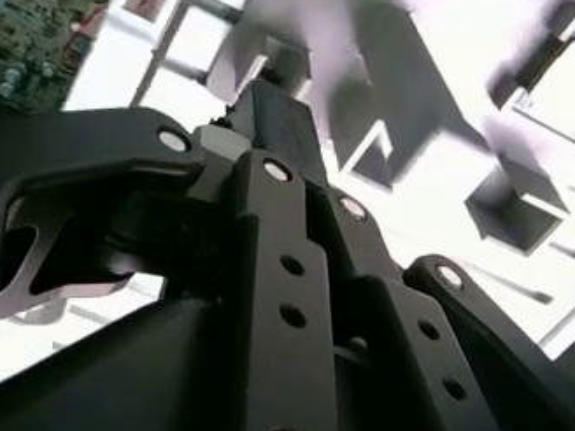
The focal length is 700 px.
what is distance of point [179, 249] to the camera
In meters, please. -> 0.115 meters
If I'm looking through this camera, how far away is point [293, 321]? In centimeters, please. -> 9.0 centimeters
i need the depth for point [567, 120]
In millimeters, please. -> 385 millimeters
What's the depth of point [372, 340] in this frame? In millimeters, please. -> 102 millimeters
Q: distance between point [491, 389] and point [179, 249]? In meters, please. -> 0.053 meters
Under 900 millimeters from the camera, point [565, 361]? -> no
